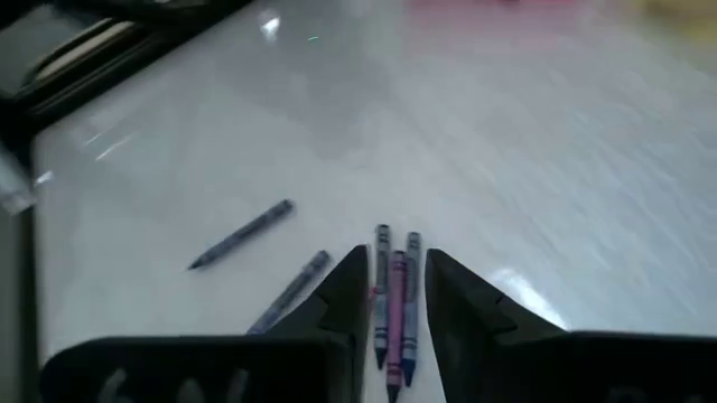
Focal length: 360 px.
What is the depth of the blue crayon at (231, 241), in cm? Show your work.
Real span ≈ 9.4 cm
Edge pixels: (190, 269), (292, 202)
Span in pixels = √((292 − 190)² + (269 − 202)²) = 122 px
Depth = focal length × real span ÷ span in pixels = 360 × 9.4 ÷ 122 = 27.7 cm
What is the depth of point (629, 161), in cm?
23.3
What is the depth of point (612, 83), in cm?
26.6
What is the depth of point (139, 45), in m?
0.441
